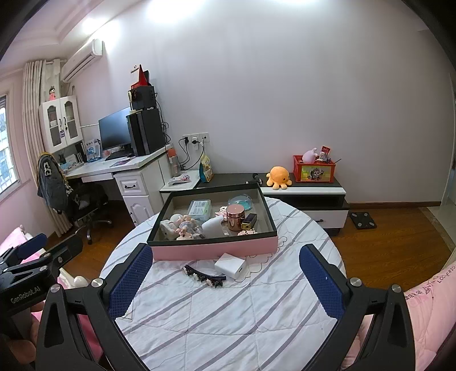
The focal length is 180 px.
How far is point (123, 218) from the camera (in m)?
1.853
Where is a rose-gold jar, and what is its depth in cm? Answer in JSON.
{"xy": [235, 218], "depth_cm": 41.6}
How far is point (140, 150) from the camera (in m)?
1.302
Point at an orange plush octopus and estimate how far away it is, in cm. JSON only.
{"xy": [278, 177], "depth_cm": 123.4}
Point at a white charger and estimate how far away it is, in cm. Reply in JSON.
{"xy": [230, 265], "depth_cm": 32.2}
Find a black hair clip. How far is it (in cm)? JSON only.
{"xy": [204, 275], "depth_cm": 31.5}
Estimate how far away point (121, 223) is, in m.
1.776
